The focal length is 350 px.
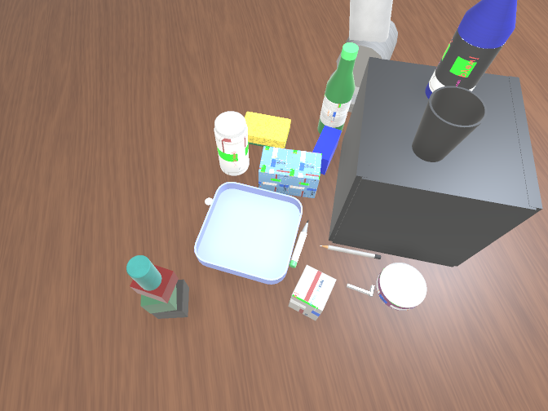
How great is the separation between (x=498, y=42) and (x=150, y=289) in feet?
1.956

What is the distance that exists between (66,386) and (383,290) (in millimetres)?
583

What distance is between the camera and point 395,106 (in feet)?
1.958

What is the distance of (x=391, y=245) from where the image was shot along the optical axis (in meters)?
0.693

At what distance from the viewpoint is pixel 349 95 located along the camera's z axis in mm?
756

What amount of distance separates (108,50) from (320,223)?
79.4cm

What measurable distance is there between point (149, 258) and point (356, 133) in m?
0.466

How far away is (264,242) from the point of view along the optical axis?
2.394 feet

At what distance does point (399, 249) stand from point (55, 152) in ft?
2.652

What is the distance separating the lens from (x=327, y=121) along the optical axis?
32.49 inches

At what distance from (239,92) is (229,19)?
311 mm

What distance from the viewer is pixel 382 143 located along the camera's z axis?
0.559 meters

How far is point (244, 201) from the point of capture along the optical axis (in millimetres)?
774

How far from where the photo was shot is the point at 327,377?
61.7 cm

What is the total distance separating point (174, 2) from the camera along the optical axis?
3.670 ft

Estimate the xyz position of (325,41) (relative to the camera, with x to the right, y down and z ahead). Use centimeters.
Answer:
(15.0, -48.0, 104.5)

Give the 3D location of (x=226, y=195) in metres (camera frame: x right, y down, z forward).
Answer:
(-0.106, -0.022, 0.780)

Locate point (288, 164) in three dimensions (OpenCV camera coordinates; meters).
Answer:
(0.029, -0.085, 0.737)
